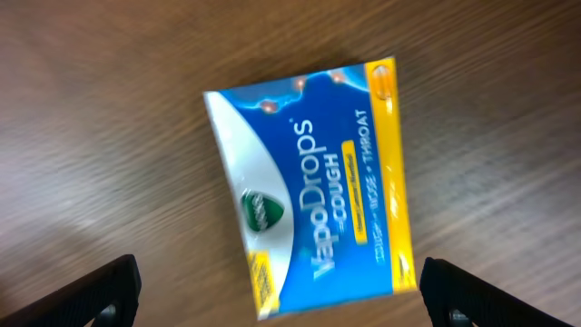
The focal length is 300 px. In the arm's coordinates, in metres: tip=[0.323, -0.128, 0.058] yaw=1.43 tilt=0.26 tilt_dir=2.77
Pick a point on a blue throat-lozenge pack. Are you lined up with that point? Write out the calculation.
Blue throat-lozenge pack: pixel (307, 126)
Going straight down, the gripper lands at: (282, 224)
Error right in the picture ≈ 0.011 m
Error up in the picture ≈ 0.043 m
Picture right, in the arm's axes = (cos(yaw), sin(yaw)) = (cos(1.43), sin(1.43)) = (0.140, 0.990)
Picture up, in the arm's axes = (-sin(yaw), cos(yaw)) = (-0.990, 0.140)
Move = error right × picture right + error up × picture up = 0.011 × (0.140, 0.990) + 0.043 × (-0.990, 0.140) = (-0.041, 0.017) m
New position = tip + move = (0.323, -0.128) + (-0.041, 0.017) = (0.282, -0.111) m
Distance to move = √((-0.041)² + 0.017²) = 0.044 m
Lined up (within 0.02 m)? 0.044 ≥ 0.02, so no
